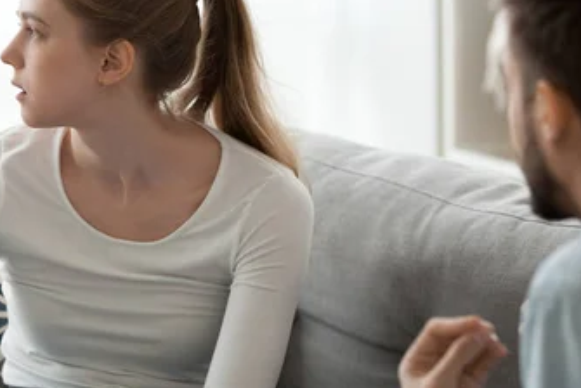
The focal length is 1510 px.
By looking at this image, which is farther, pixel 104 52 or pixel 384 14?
pixel 384 14

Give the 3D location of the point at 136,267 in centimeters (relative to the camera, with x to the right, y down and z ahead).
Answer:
(-21, 10, 205)

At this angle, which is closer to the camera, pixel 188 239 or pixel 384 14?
pixel 188 239

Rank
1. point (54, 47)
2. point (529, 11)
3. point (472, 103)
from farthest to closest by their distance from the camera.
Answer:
point (472, 103) → point (54, 47) → point (529, 11)

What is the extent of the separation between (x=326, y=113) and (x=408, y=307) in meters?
1.79

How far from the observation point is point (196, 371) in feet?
6.83

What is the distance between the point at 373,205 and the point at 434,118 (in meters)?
1.30

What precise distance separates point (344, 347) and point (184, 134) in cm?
38

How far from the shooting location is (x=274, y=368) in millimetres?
1972

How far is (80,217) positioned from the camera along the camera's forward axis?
2067 mm

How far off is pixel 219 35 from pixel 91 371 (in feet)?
1.64

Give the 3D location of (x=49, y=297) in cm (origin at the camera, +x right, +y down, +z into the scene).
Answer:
(-33, 14, 207)

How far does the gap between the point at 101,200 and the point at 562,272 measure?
1011 mm

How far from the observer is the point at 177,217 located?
207 centimetres

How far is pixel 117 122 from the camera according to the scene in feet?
6.73

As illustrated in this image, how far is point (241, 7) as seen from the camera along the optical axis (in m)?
2.12

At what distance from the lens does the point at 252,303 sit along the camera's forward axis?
1.97m

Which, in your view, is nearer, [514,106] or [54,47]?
[514,106]

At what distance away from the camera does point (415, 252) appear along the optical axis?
207 centimetres

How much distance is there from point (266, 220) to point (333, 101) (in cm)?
182

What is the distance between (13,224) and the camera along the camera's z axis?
2061mm

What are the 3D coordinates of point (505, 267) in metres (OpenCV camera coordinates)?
(0.27, 0.09, 1.95)

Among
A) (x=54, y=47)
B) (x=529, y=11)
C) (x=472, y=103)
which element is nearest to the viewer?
(x=529, y=11)
